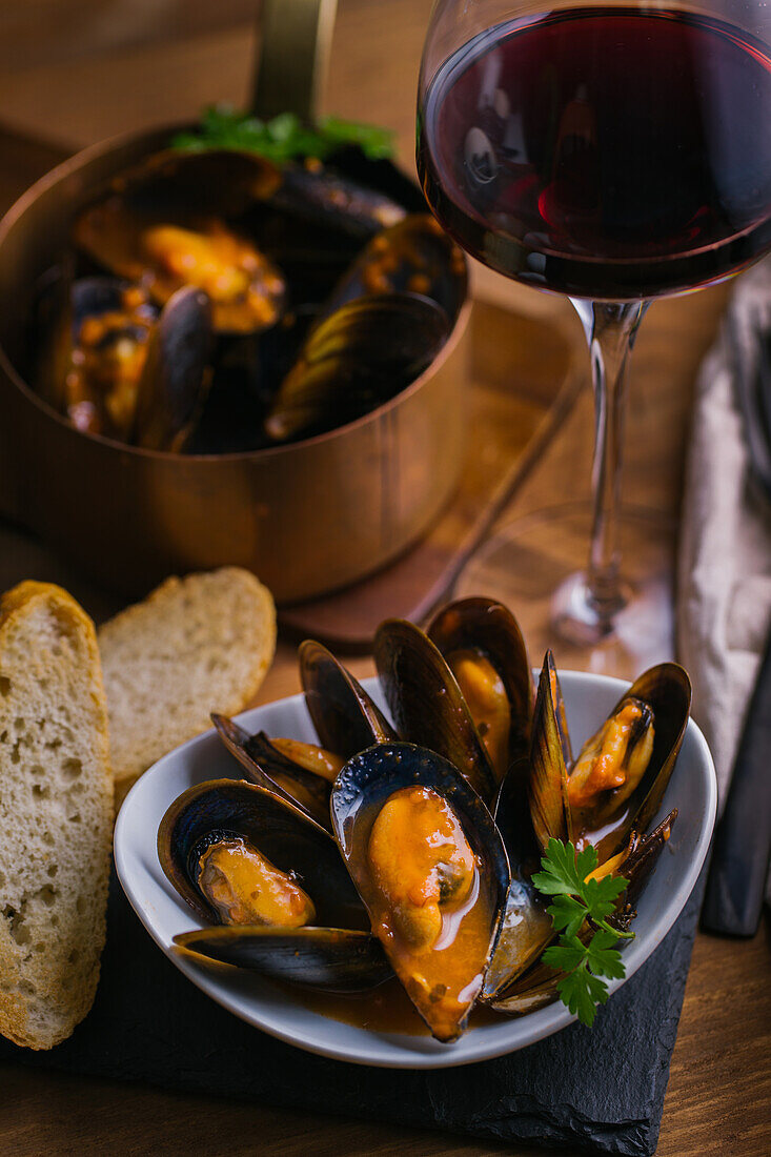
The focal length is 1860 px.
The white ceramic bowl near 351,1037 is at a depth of 41 centimeters.
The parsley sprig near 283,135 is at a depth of 58 centimeters.
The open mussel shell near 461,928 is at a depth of 41 centimeters.
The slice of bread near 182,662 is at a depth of 52 centimeters.
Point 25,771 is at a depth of 46 centimeters.
